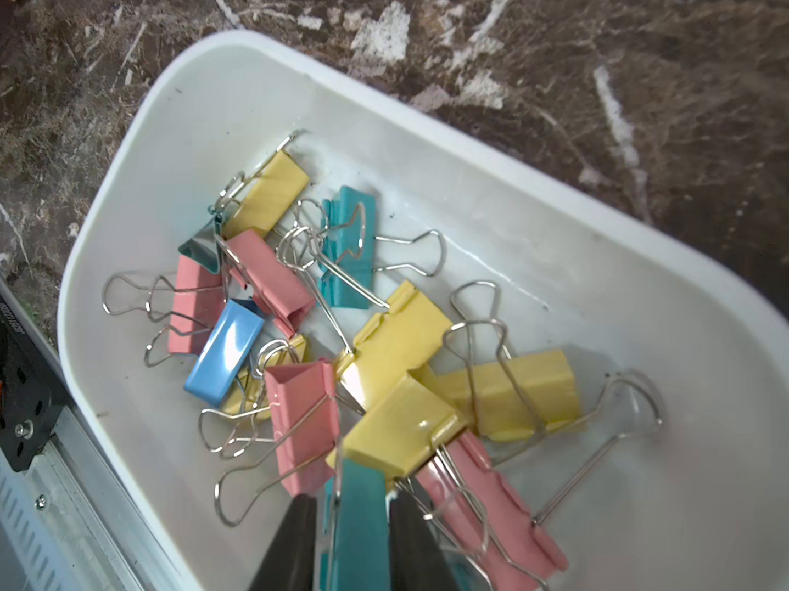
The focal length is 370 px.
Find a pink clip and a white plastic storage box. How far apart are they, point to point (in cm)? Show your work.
Pink clip: at (300, 384), depth ≈ 14.3 cm
White plastic storage box: at (703, 530), depth ≈ 9.1 cm
Offset in the image plane ≈ 10.8 cm
Depth offset = 14.3 - 9.1 = 5.2 cm
Distance = sqrt(offset in the image plane^2 + depth offset^2) = sqrt(10.8^2 + 5.2^2) = 12.0 cm
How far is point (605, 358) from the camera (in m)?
0.136
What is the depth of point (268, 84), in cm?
16.0
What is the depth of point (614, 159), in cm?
14.4
